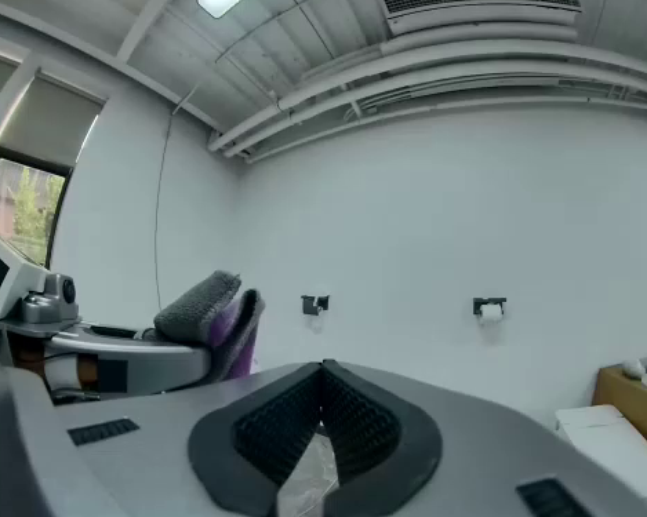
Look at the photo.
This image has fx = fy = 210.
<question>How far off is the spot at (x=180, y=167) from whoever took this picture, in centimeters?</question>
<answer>160 cm</answer>
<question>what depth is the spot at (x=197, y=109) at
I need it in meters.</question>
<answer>1.51 m</answer>
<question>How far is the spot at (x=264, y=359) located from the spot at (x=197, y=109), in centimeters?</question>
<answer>235 cm</answer>
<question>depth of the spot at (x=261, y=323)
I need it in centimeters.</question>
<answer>173 cm</answer>
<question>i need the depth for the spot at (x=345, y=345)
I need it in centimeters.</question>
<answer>136 cm</answer>
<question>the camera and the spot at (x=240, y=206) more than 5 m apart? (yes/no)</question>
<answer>No</answer>
